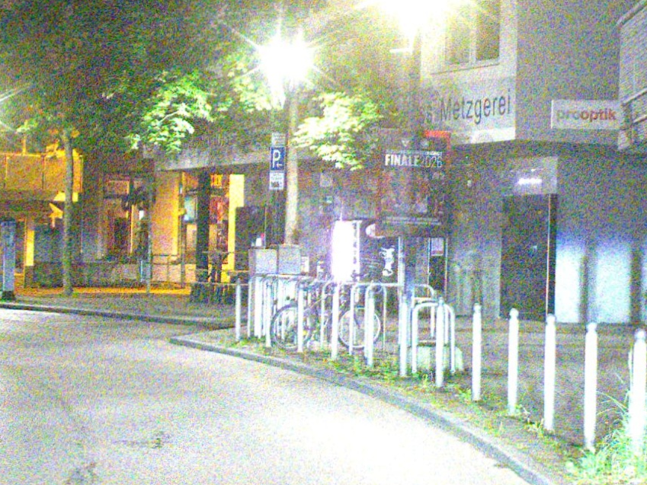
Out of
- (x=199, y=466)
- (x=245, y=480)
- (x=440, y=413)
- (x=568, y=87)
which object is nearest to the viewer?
(x=245, y=480)

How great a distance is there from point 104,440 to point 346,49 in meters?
26.3

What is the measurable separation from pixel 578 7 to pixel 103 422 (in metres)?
25.6

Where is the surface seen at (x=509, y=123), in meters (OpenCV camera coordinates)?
(3.40, -2.16, 47.63)

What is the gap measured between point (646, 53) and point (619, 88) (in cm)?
853

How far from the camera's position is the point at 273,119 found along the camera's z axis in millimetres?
49595

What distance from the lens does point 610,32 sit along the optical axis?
154 ft

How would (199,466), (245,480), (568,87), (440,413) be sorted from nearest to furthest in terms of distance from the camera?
(245,480) → (199,466) → (440,413) → (568,87)

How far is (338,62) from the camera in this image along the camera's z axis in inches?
1831

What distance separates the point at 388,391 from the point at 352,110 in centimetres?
1916

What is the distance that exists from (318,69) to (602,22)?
17.1 ft

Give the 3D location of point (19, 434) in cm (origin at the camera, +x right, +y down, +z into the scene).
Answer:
(-250, 156, 2151)

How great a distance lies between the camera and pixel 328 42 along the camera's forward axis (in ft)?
169

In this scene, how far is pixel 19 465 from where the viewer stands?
726 inches

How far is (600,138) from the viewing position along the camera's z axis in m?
46.9

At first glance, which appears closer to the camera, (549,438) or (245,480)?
(245,480)

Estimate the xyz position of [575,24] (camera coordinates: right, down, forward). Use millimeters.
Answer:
(4531, -3887, 46778)

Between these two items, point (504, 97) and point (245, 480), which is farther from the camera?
point (504, 97)

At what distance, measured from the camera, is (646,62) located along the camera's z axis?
1518 inches

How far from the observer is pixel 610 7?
154 feet

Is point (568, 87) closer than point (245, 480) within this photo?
No

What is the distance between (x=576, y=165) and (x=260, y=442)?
27115 mm

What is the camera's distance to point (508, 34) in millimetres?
54010
